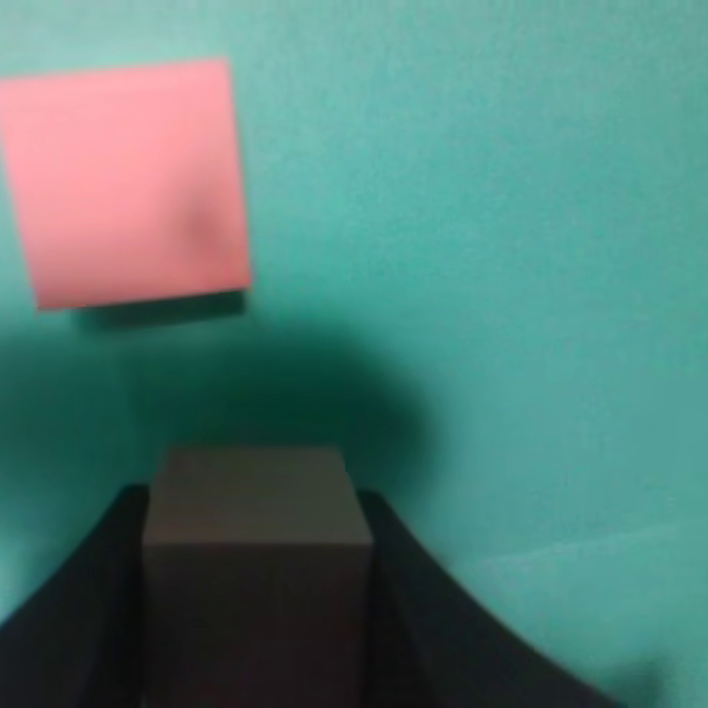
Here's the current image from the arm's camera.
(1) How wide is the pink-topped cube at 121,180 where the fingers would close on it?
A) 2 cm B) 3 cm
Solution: B
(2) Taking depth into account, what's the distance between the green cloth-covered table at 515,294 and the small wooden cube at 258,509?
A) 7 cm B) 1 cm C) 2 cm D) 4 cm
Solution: A
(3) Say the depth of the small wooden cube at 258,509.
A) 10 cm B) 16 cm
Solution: A
